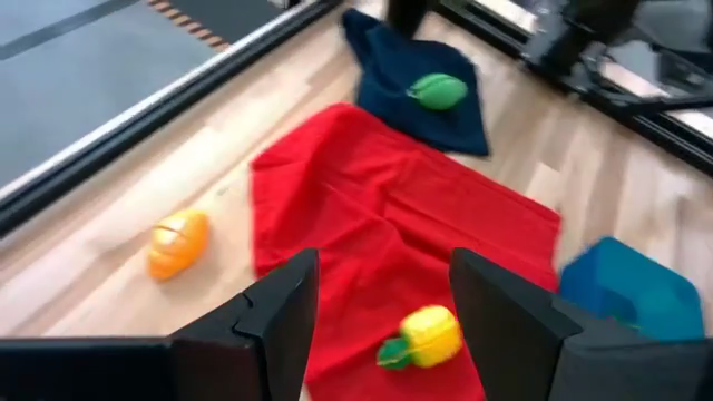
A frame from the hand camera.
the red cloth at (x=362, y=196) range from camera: 42.5 cm
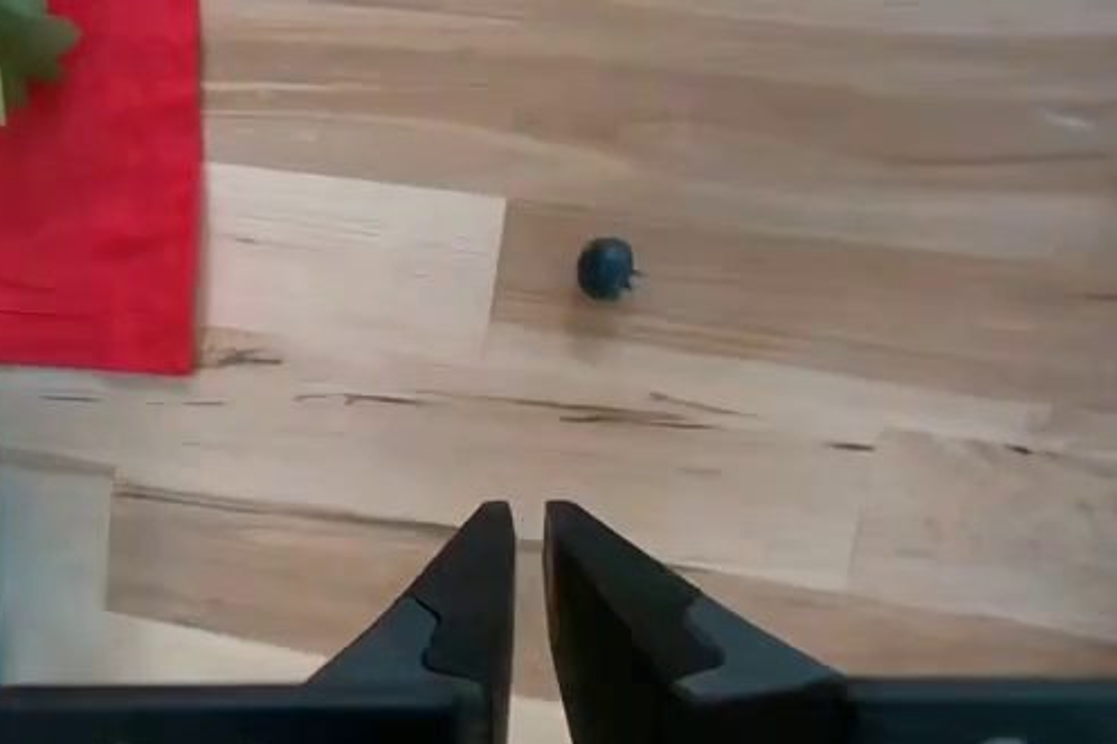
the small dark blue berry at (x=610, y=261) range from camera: 17.6 cm
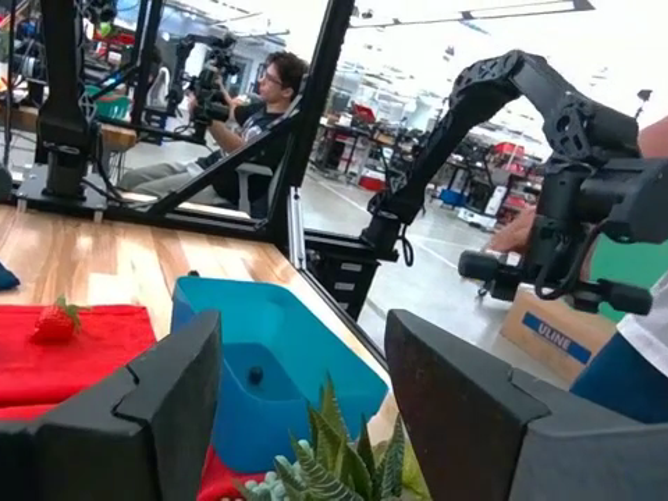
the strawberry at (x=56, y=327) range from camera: 39.3 cm
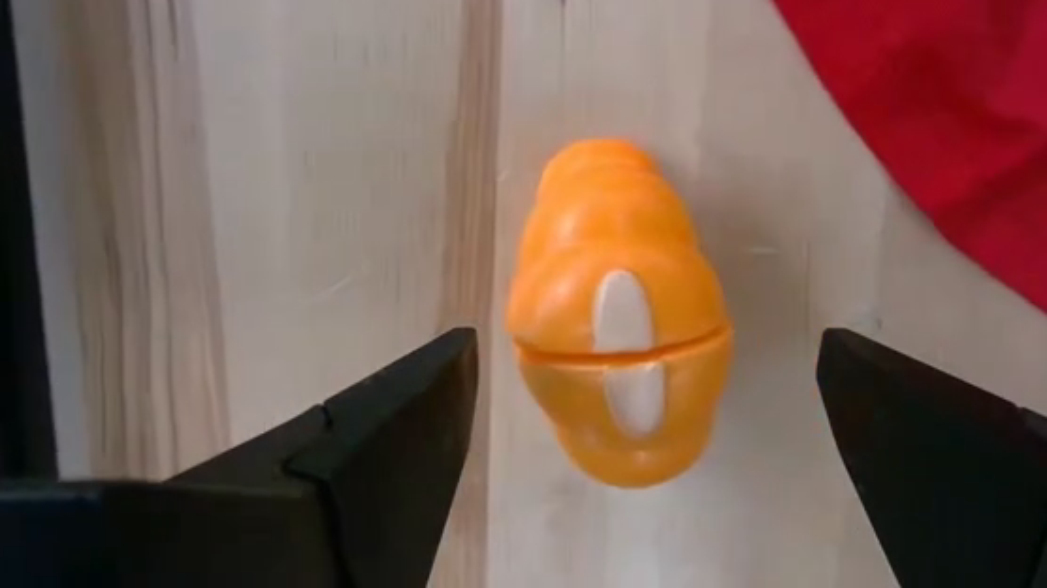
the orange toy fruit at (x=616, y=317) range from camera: 10.3 cm
